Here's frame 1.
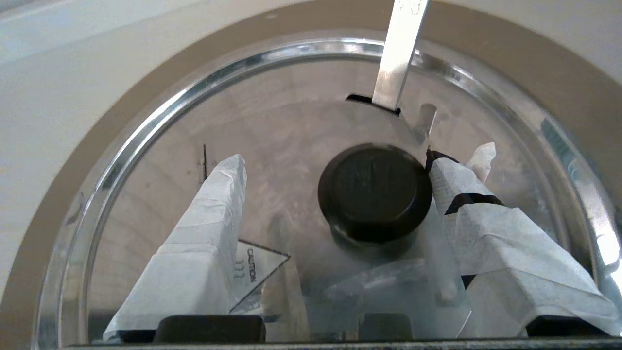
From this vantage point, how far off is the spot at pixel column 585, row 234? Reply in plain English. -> Seen from the camera, the spot at pixel column 585, row 234 lies at a depth of 0.125 meters.
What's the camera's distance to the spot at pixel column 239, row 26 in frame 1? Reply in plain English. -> The depth at the spot at pixel column 239, row 26 in frame 1 is 0.221 meters.
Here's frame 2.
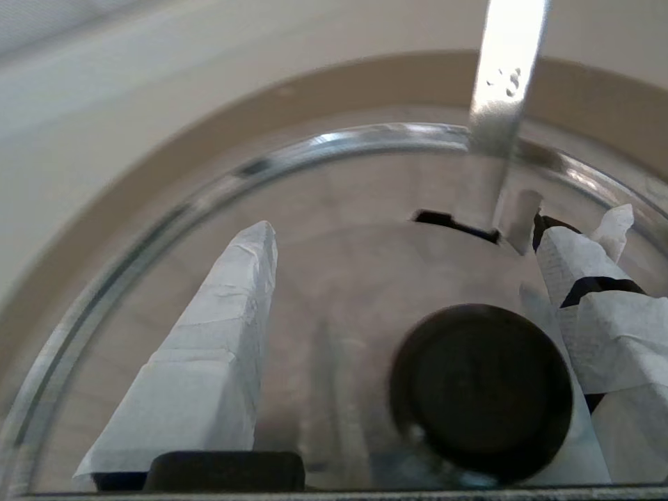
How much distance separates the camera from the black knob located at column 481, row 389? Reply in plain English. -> The camera sees the black knob located at column 481, row 389 at a depth of 0.111 meters.
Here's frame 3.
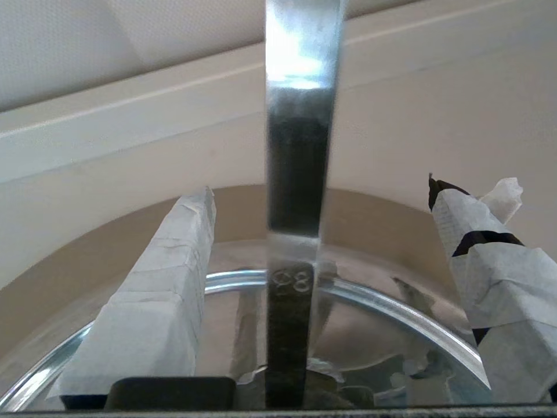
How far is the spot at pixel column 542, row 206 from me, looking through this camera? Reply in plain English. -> In this image, the depth of the spot at pixel column 542, row 206 is roughly 0.156 meters.
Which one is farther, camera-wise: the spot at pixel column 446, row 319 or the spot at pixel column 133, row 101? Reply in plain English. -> Comparing how far the spot at pixel column 446, row 319 and the spot at pixel column 133, row 101 are from the camera, the farther is the spot at pixel column 133, row 101.
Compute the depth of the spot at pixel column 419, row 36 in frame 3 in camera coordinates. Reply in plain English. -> The estimated depth of the spot at pixel column 419, row 36 in frame 3 from the camera is 0.182 meters.
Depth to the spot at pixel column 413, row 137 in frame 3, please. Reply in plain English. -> Along the camera's viewing axis, the spot at pixel column 413, row 137 in frame 3 is 0.179 meters out.
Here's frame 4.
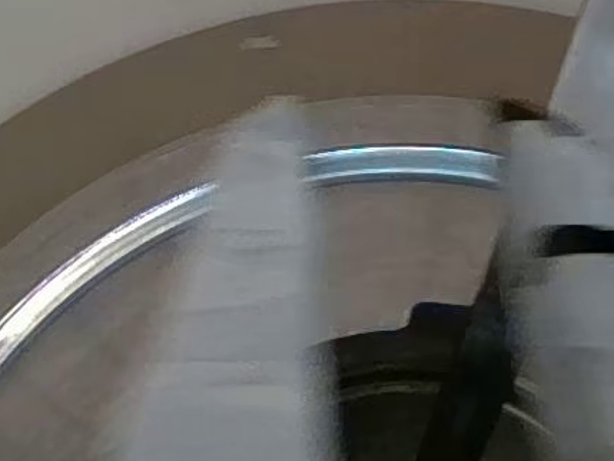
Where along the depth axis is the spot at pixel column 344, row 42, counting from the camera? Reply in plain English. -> The spot at pixel column 344, row 42 sits 0.228 meters from the camera.
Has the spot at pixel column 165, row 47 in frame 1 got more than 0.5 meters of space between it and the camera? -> No
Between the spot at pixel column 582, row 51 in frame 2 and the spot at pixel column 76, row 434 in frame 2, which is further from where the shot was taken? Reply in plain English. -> Of the pair the spot at pixel column 76, row 434 in frame 2 and the spot at pixel column 582, row 51 in frame 2, the one farther out is the spot at pixel column 582, row 51 in frame 2.
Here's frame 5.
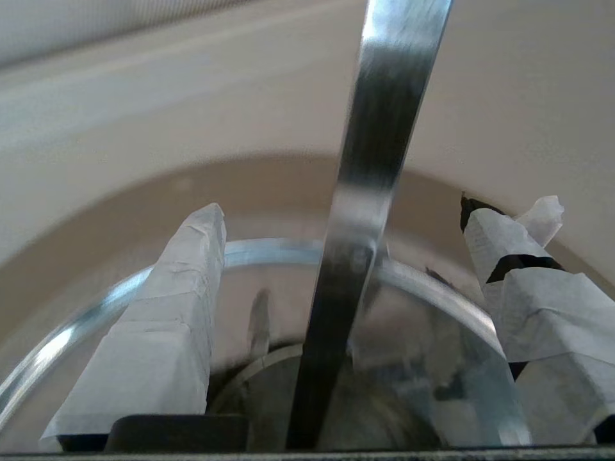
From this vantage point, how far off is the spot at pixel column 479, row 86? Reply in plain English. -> The spot at pixel column 479, row 86 sits 0.186 meters from the camera.
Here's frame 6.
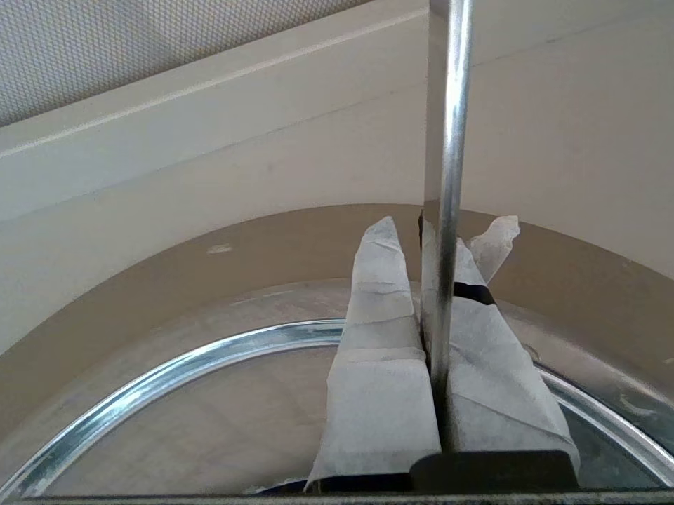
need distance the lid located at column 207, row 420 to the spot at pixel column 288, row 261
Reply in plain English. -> The distance of the lid located at column 207, row 420 from the spot at pixel column 288, row 261 is about 0.054 meters.
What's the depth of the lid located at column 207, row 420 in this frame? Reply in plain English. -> The range from the camera to the lid located at column 207, row 420 is 0.137 meters.
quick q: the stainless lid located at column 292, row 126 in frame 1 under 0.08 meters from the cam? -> No
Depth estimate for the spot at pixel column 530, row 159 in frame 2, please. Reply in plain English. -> The z-distance from the camera to the spot at pixel column 530, row 159 in frame 2 is 0.162 meters.
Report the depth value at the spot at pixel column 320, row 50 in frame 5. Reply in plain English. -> The distance from the camera to the spot at pixel column 320, row 50 in frame 5 is 0.196 meters.
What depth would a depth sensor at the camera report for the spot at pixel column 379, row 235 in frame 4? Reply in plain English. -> The depth at the spot at pixel column 379, row 235 in frame 4 is 0.213 meters.
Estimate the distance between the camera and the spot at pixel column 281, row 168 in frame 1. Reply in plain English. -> From where the picture was taken, the spot at pixel column 281, row 168 in frame 1 is about 0.166 meters away.
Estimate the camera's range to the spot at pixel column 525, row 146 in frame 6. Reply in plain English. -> The spot at pixel column 525, row 146 in frame 6 is at a depth of 0.154 meters.
